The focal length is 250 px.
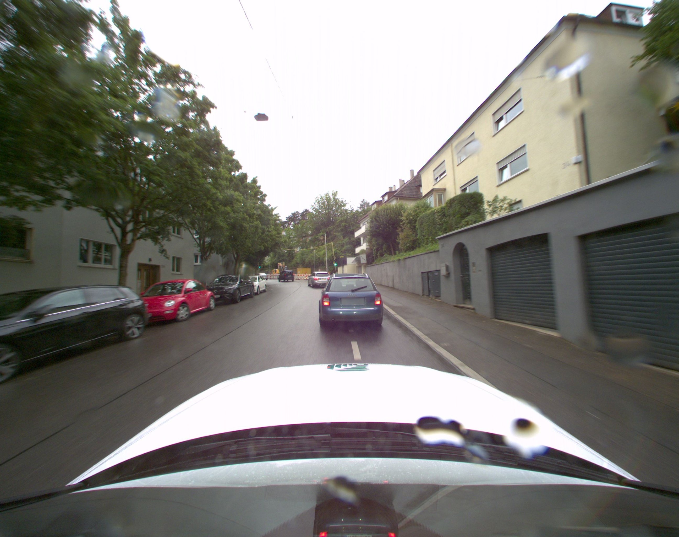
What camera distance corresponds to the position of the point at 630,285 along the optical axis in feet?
12.4

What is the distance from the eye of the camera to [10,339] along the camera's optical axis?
4.26 metres

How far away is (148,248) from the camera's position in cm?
1660

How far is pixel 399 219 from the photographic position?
67.9 ft

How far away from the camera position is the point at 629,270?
3809mm

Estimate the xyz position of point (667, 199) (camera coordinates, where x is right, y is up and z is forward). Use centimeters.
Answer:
(413, 85, 324)

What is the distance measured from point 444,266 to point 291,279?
3376cm

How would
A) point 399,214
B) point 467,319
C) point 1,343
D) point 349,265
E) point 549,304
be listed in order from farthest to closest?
point 349,265
point 399,214
point 467,319
point 549,304
point 1,343

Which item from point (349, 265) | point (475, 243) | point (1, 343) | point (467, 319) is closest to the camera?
point (1, 343)

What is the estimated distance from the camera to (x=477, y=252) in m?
7.67

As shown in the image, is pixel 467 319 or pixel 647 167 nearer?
pixel 647 167

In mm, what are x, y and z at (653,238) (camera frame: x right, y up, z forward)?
(4259, 383, 3495)

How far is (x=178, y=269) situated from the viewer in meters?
20.3

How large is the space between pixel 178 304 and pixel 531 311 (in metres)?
10.4

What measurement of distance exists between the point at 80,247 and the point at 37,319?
410 inches

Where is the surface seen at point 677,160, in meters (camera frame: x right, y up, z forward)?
(4.12, 1.29, 3.14)

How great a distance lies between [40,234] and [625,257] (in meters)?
17.9

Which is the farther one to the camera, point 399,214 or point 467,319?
point 399,214

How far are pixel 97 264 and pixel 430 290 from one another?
16735 mm

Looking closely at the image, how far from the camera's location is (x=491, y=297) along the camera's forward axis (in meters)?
7.20

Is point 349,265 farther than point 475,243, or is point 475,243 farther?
point 349,265

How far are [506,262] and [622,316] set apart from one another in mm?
2874

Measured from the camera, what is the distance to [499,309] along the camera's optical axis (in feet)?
22.9
